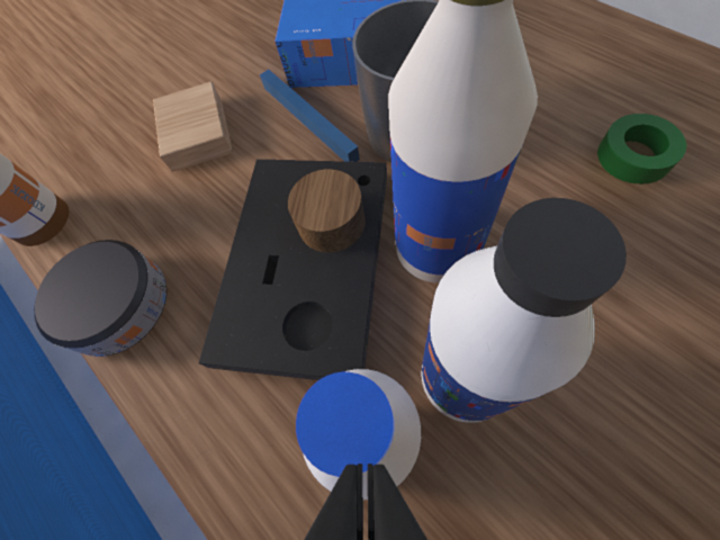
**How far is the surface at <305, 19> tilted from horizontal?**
0 deg

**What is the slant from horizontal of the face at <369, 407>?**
0 deg

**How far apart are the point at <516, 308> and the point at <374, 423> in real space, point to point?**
5 cm

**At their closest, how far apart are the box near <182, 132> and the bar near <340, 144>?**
5 cm

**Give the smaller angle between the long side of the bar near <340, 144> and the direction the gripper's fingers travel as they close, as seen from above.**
50 deg

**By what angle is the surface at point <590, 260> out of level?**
0 deg

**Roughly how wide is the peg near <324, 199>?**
5 cm

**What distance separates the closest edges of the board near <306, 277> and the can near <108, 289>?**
5 cm

